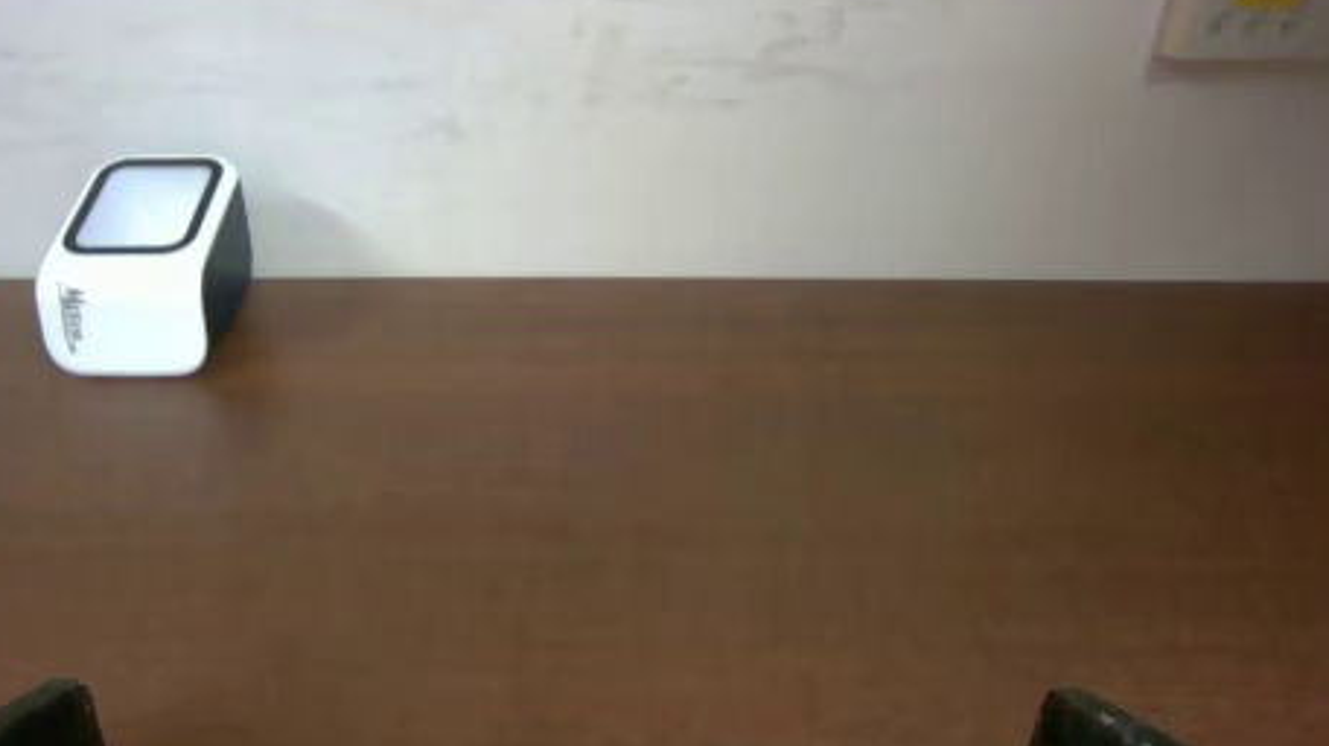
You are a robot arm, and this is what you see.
1. open gripper how much for the white barcode scanner at [144, 275] (millimetres)? No need to be exact. Use a full sentence.
The breadth of the white barcode scanner at [144, 275] is about 112 millimetres.
2. Estimate the distance from the camera to the white barcode scanner at [144, 275]. Report lengths in millimetres. No need to be exact. Use a full sentence.
The range from the camera to the white barcode scanner at [144, 275] is 494 millimetres.
